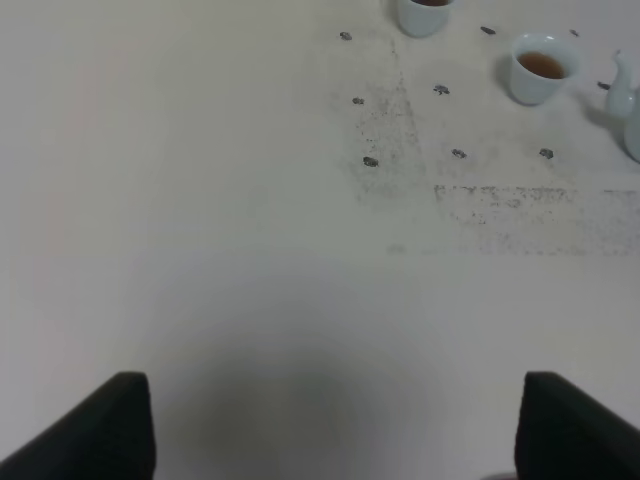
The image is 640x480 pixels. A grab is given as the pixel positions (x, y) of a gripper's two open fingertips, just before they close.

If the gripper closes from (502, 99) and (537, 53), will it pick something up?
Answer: Yes

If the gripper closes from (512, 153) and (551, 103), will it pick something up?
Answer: No

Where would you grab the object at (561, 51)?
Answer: [[491, 80], [572, 101]]

